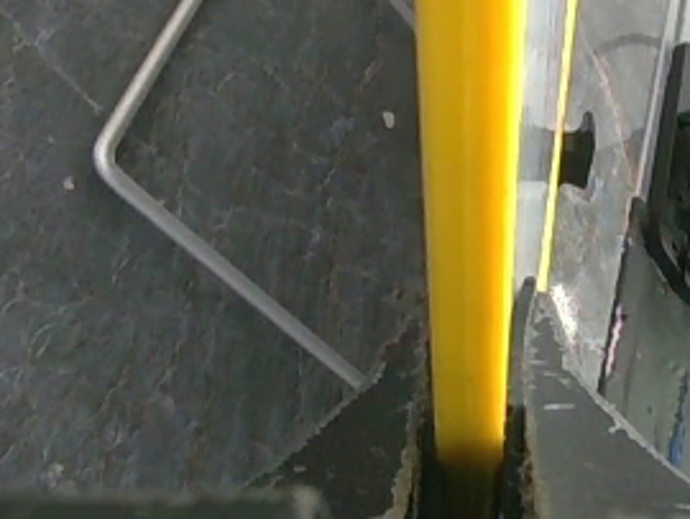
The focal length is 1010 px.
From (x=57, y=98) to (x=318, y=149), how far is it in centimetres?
9.1

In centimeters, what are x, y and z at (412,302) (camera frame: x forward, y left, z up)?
(32.8, -2.3, -1.4)

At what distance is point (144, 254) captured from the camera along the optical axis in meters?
0.251

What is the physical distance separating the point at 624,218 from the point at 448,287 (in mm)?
427

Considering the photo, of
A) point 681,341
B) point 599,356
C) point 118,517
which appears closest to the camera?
point 118,517

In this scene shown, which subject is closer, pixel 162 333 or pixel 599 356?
pixel 162 333

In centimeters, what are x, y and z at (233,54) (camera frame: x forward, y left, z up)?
(29.4, 3.2, 5.9)

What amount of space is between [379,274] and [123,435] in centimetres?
10.9

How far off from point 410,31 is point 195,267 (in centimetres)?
15.3

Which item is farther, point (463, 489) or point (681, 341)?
point (681, 341)

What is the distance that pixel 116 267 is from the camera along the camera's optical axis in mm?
243

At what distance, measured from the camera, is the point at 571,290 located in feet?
1.369

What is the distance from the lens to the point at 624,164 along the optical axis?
0.503 meters

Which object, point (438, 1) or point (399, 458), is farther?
point (399, 458)

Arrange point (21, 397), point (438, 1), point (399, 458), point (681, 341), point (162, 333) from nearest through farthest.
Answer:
point (438, 1)
point (399, 458)
point (21, 397)
point (162, 333)
point (681, 341)

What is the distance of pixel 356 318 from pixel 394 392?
199mm

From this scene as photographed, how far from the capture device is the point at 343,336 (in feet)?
0.976

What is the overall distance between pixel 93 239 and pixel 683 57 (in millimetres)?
471

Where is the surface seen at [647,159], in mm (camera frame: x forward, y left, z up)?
(527, -164, 54)

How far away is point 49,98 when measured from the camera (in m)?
0.242

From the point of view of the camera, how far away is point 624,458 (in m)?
0.088

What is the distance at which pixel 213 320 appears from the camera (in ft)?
0.859

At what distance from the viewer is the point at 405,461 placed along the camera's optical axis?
0.291ft
